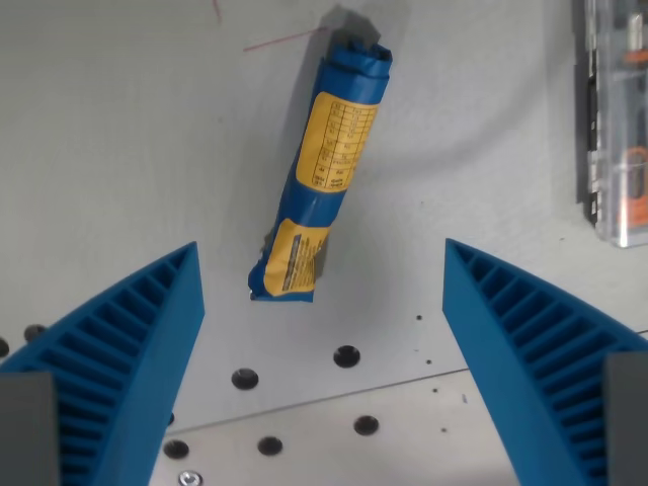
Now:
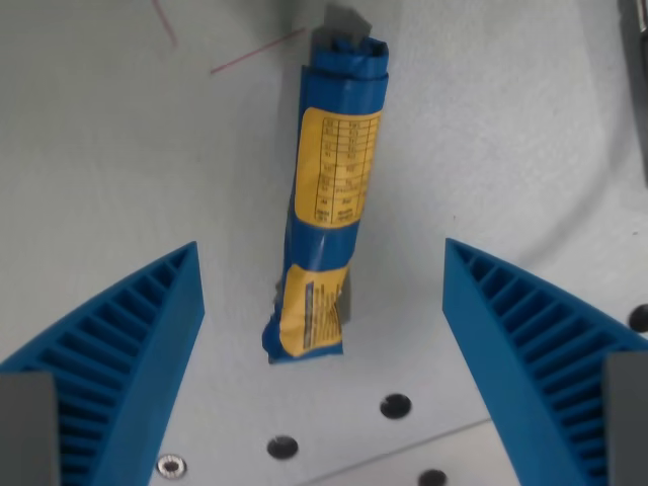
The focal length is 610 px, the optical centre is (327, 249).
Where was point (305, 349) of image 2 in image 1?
[283, 291]
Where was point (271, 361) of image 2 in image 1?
[253, 298]
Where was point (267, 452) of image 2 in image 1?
[231, 381]
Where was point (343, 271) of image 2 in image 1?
[326, 231]
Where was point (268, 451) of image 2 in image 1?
[232, 380]
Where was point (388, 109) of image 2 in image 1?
[383, 105]
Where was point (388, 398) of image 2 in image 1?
[340, 349]
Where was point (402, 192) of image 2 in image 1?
[383, 175]
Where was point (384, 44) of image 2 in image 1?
[389, 51]
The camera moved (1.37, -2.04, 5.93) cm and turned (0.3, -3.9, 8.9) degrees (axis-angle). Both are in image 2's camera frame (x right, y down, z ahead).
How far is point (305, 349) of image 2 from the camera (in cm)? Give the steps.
In image 1: (283, 291)
Lens distortion: small
Without the rotation = (283, 291) rotated by (-0.3, 3.9, -8.9) degrees = (332, 297)
Disparity in y = 297 − 349 = -52 px
Pixels from centre = 297 − 249 = 48 px
Depth = (focal length × move down − pixels from centre × move ahead) ÷ disparity = (610 × (-2.04) − 48 × 5.93) ÷ (-52) = (-1244.4 − 284.64) ÷ (-52) = -1529.04 ÷ (-52) = 29.4 cm
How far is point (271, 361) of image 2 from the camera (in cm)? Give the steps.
In image 1: (253, 298)
Lens distortion: small
Without the rotation = (253, 298) rotated by (-0.3, 3.9, -8.9) degrees = (303, 309)
Disparity in y = 309 − 361 = -52 px
Pixels from centre = 309 − 249 = 60 px
Depth = (focal length × move down − pixels from centre × move ahead) ÷ disparity = (610 × (-2.04) − 60 × 5.93) ÷ (-52) = (-1244.4 − 355.8) ÷ (-52) = -1600.2 ÷ (-52) = 30.8 cm
